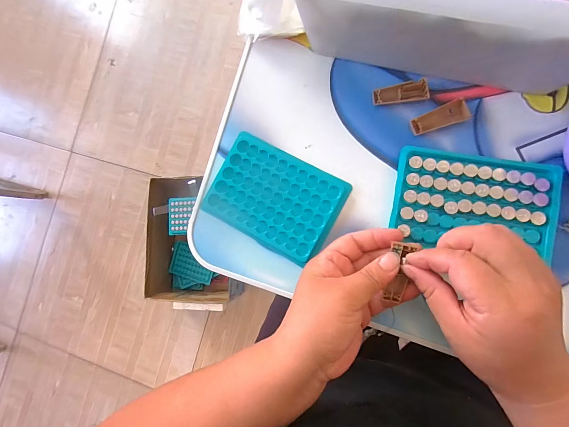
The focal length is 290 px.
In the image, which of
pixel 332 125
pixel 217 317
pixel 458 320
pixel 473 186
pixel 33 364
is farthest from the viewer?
pixel 33 364

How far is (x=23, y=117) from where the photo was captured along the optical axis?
989 mm

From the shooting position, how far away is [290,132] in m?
0.30

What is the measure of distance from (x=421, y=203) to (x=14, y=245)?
123.7 cm

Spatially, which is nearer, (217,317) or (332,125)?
(332,125)

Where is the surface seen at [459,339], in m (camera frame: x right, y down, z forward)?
(0.120, 0.086, 0.200)

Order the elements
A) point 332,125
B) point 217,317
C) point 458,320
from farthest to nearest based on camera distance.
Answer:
1. point 217,317
2. point 332,125
3. point 458,320

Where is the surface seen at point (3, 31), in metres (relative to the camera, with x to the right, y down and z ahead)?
(-0.995, -0.646, 1.031)

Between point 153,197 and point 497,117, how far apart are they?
72.0cm

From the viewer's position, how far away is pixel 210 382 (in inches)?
9.10

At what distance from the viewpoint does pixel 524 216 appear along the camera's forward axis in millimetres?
248

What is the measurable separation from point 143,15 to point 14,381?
4.067 ft

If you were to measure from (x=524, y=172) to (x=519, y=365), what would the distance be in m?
0.16

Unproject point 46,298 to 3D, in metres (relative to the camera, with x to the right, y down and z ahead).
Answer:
(-0.756, 0.270, 0.925)

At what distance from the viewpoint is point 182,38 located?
913mm

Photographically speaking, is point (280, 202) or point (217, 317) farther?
point (217, 317)

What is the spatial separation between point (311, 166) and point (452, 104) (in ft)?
0.47

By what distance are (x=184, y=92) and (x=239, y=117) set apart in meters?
0.68

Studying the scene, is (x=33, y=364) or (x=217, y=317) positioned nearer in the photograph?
(x=217, y=317)

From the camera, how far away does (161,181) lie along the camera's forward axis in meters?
0.76

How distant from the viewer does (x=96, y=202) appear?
929mm

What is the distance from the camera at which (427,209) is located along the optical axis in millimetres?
262

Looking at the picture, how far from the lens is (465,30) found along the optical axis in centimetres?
20.8
